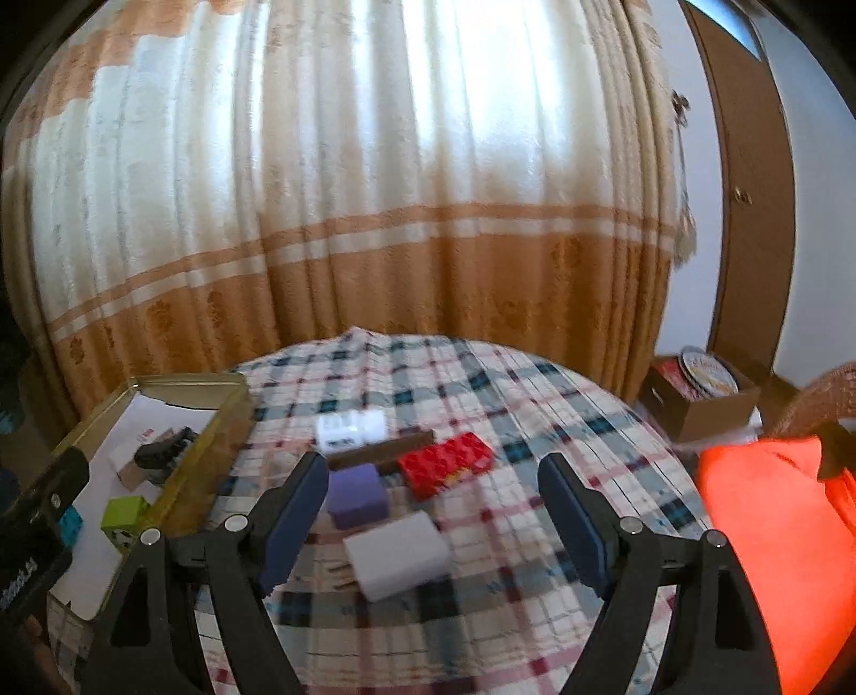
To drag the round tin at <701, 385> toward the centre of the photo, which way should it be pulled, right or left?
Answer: left
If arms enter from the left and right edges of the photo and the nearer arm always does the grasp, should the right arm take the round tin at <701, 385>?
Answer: yes
